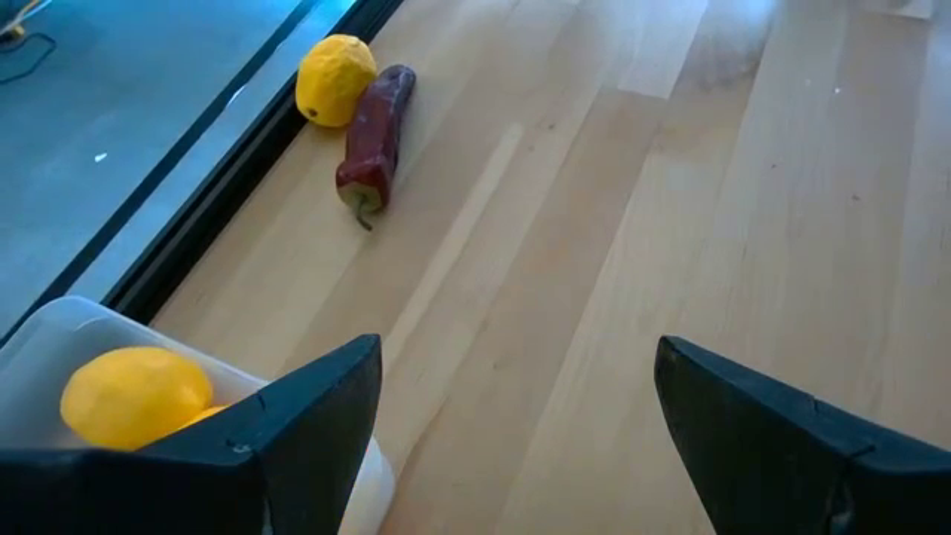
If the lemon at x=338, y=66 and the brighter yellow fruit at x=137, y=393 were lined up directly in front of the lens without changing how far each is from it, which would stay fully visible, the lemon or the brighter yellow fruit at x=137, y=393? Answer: the brighter yellow fruit
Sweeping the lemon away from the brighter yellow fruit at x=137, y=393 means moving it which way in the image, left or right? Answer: right
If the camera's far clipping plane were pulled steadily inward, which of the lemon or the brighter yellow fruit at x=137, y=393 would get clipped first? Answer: the lemon
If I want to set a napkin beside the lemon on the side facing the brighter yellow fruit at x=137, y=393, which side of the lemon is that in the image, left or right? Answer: left
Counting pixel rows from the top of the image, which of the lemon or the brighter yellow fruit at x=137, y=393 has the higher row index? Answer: the brighter yellow fruit
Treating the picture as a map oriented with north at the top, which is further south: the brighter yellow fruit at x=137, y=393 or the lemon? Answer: the brighter yellow fruit
